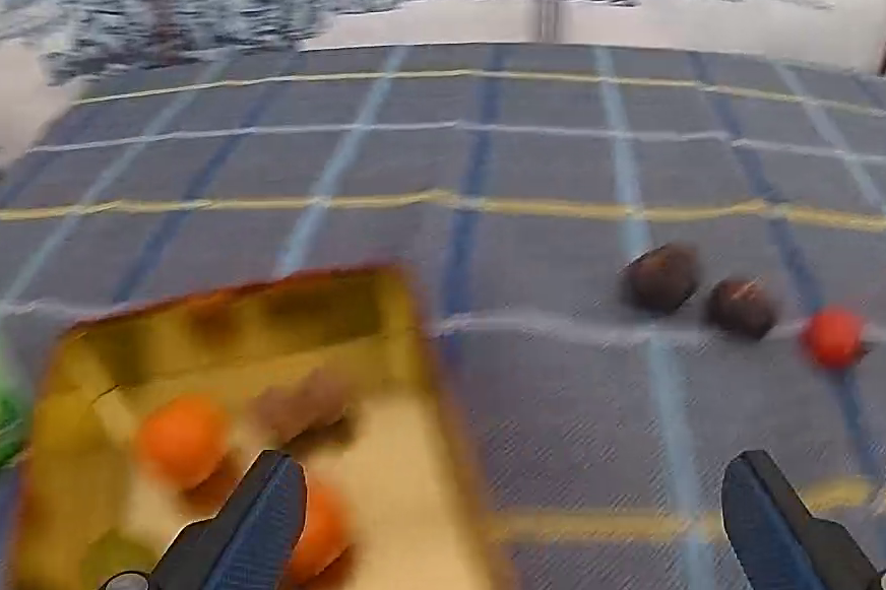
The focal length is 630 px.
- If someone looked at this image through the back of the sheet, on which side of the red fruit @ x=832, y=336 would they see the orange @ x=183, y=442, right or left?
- right
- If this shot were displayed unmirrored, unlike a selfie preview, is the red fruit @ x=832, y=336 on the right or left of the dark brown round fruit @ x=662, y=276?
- right
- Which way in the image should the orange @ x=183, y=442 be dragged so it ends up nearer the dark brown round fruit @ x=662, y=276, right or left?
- right
